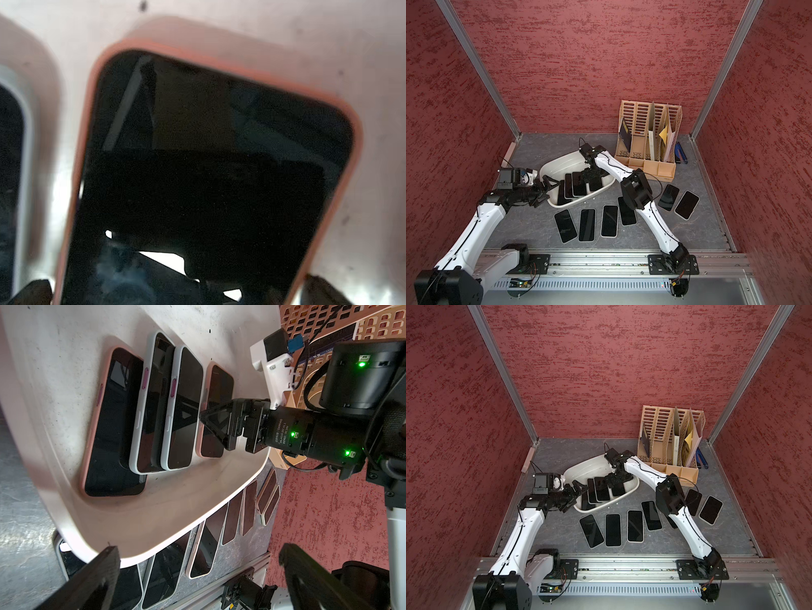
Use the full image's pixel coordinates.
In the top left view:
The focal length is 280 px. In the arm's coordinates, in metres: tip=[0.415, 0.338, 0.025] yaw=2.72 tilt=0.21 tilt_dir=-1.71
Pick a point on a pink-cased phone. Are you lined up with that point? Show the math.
Pink-cased phone: at (190, 196)
Going straight down, the gripper lands at: (175, 298)
Offset right in the picture ≈ 0.004 m
Offset up in the picture ≈ 0.035 m
Picture right, in the arm's axes = (cos(yaw), sin(yaw)) = (cos(2.72), sin(2.72)) = (-0.912, 0.409)
Picture up, in the arm's axes = (-sin(yaw), cos(yaw)) = (-0.409, -0.912)
Move = offset right × picture right + offset up × picture up = 0.004 × (-0.912, 0.409) + 0.035 × (-0.409, -0.912) = (-0.018, -0.030) m
New position = tip + move = (0.415, 0.338) + (-0.018, -0.030) = (0.397, 0.308) m
Length of the move = √((-0.018)² + (-0.030)²) = 0.035 m
Lined up (within 0.02 m)? 0.035 ≥ 0.02, so no
